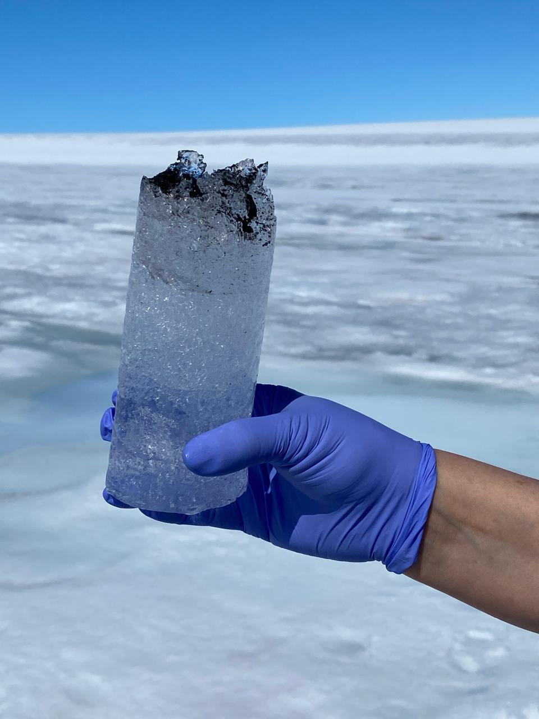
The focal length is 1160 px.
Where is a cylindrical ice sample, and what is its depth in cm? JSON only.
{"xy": [190, 328], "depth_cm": 56.7}
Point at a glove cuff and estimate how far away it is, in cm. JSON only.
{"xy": [414, 515], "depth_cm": 65.1}
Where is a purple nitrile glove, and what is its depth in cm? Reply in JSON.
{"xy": [314, 479], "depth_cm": 63.0}
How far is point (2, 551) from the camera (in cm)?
78.1
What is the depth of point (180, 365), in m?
0.57
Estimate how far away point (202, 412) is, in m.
0.58
